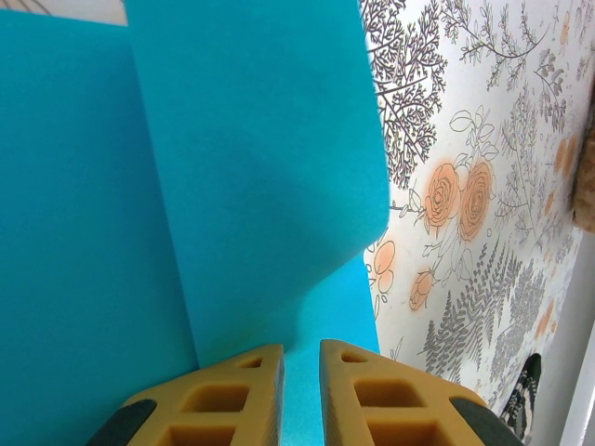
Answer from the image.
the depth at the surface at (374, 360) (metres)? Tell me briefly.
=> Measured from the camera, the surface at (374, 360) is 0.078 m away.
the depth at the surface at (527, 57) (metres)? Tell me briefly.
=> Measured from the camera, the surface at (527, 57) is 0.185 m away.
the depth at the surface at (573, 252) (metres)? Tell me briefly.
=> Measured from the camera, the surface at (573, 252) is 0.474 m away.
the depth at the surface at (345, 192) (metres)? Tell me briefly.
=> Measured from the camera, the surface at (345, 192) is 0.088 m away.
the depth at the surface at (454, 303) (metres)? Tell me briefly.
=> Measured from the camera, the surface at (454, 303) is 0.186 m away.
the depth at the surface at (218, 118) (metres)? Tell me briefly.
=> Measured from the camera, the surface at (218, 118) is 0.064 m away.
